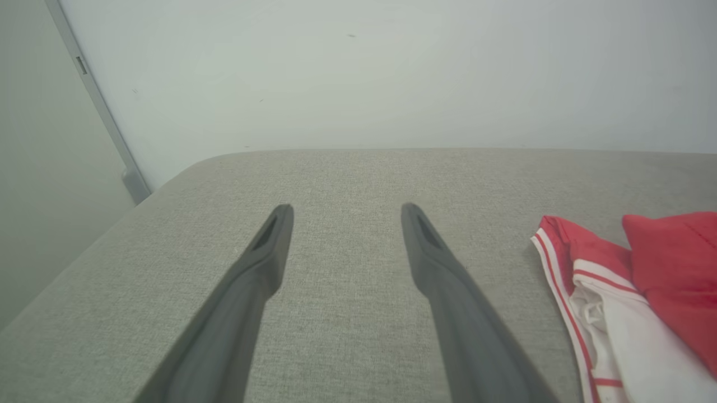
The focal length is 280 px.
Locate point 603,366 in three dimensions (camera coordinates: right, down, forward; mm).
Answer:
(146, 105, 154)

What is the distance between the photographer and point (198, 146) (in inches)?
27.57

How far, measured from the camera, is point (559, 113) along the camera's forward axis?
0.556 meters

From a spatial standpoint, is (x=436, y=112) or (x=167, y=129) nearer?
(x=436, y=112)

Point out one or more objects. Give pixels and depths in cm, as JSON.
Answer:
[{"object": "garment", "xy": [645, 291], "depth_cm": 17.9}]

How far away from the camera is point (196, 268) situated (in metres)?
0.248

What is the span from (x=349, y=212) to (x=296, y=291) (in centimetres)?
10.7

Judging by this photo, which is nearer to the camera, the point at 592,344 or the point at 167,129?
the point at 592,344

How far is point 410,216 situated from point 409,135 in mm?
546

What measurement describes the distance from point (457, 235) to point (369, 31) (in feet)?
1.427

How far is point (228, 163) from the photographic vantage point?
1.501 ft

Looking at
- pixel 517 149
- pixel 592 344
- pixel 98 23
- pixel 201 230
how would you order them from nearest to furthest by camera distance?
pixel 592 344 → pixel 201 230 → pixel 517 149 → pixel 98 23

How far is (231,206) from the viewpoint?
1.076ft

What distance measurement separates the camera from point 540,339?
0.181 meters

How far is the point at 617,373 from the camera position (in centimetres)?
14.9

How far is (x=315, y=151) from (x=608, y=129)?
616 millimetres

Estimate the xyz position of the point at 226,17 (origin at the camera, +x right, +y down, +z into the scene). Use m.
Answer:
(-0.260, -0.346, 0.524)

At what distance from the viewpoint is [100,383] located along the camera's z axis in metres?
0.171
